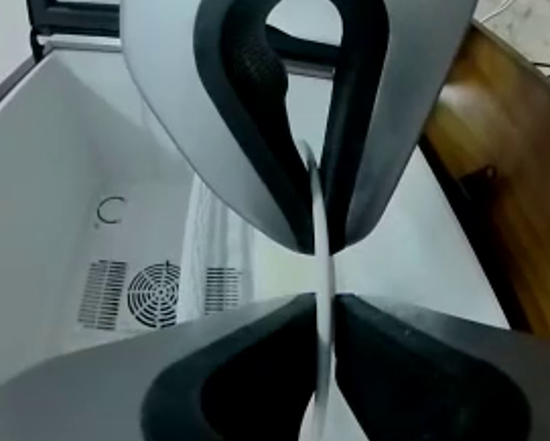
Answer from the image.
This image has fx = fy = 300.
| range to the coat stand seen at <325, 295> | no coat stand in view |
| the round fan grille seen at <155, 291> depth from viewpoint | 40.0 cm |
